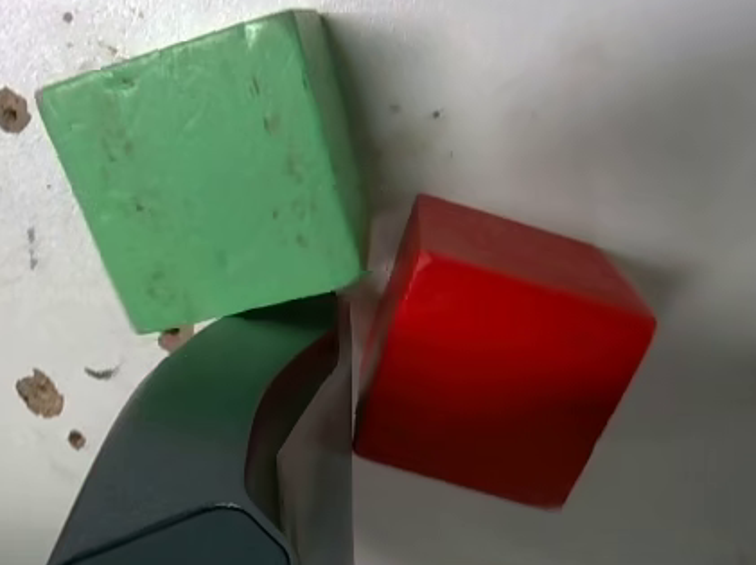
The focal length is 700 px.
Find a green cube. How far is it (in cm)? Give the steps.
Pixel: (207, 171)
Endpoints: (176, 44), (250, 309)
Span in the image = √((250 - 176)² + (309 - 44)²) = 275 px
Real span ≈ 3.9 cm
Distance = focal length · real span / span in the image = 700 · 3.9 / 275 = 9.9 cm
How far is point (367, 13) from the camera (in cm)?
13.0
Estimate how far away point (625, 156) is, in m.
0.139
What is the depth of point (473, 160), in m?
0.141
